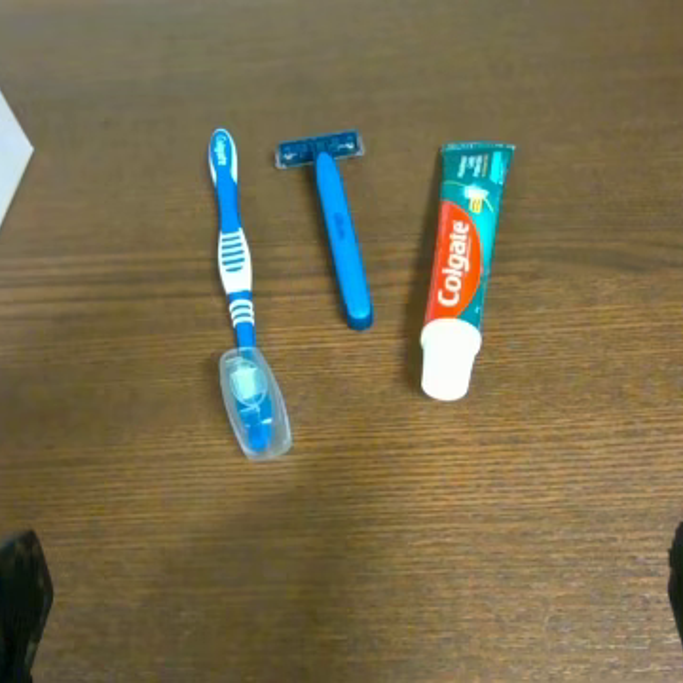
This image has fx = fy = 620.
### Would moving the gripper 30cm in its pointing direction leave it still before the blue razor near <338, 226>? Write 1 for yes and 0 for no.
0

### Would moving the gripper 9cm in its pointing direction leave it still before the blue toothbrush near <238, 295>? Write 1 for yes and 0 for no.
1

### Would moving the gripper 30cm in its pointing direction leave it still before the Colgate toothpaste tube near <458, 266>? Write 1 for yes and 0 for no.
0

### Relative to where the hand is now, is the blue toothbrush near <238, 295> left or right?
left

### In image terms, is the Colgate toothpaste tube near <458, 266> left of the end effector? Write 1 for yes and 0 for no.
0

